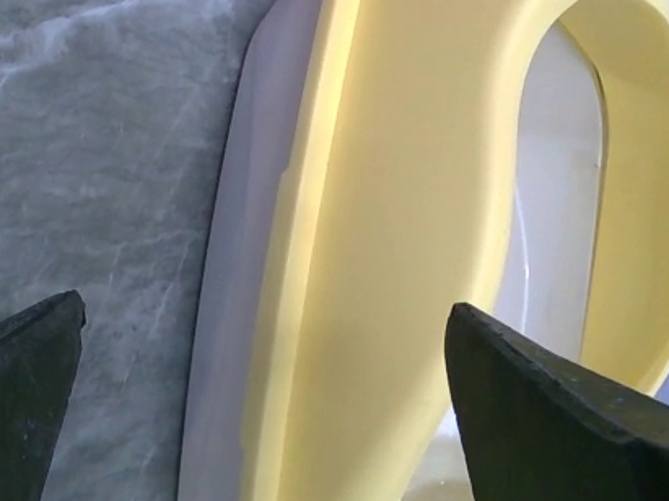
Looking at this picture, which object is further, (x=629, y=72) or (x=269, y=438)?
(x=629, y=72)

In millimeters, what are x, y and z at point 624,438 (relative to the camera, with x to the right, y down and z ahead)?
(33, 21, 75)

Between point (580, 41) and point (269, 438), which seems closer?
point (269, 438)

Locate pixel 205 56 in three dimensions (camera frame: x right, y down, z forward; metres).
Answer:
(-0.059, -0.089, 0.285)

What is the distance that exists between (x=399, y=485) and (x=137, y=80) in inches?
7.40

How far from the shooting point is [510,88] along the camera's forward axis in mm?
201

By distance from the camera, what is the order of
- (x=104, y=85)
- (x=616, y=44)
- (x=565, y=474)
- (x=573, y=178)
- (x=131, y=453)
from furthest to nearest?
(x=573, y=178)
(x=616, y=44)
(x=131, y=453)
(x=104, y=85)
(x=565, y=474)

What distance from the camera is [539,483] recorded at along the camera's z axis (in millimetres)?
96

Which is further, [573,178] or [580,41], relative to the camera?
[573,178]

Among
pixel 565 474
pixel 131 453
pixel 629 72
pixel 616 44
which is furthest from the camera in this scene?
pixel 629 72

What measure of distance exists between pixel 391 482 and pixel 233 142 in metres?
0.155

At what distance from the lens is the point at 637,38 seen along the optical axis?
0.323 meters

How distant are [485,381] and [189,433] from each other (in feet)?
0.622

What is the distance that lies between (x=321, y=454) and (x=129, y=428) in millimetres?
99

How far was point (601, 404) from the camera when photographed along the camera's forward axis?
0.089 metres

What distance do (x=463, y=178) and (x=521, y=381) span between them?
10.9 cm

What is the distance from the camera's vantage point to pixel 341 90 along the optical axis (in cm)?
22.7

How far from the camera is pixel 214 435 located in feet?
0.823

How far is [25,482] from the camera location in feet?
0.381

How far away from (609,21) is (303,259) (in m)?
0.209

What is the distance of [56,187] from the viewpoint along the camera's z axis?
0.784ft

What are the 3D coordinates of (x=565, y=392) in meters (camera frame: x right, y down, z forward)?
(0.033, 0.020, 0.093)

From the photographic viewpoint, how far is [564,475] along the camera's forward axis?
8.8 centimetres
